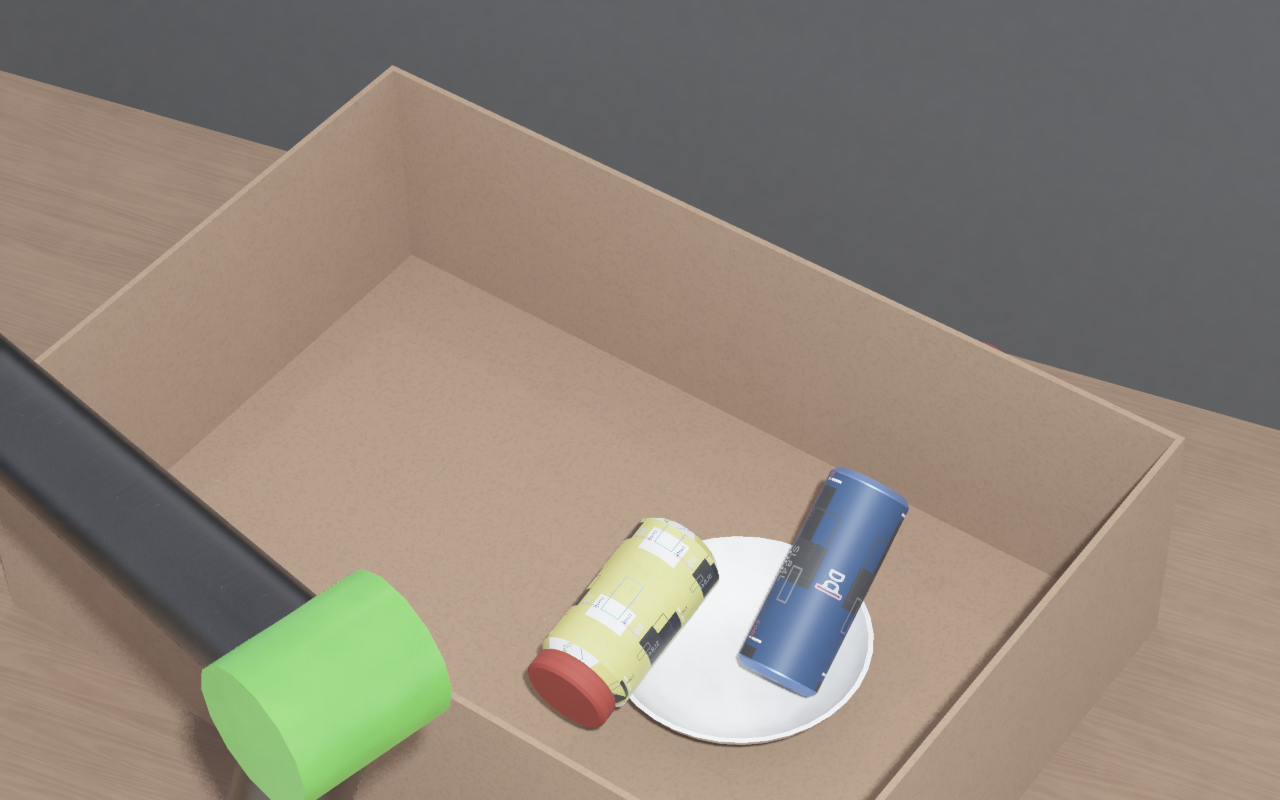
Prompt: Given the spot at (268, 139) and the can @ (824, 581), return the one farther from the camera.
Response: spot at (268, 139)

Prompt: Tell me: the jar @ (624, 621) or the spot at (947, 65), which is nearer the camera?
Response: jar @ (624, 621)

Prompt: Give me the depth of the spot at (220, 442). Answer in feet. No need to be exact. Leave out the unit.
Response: 7

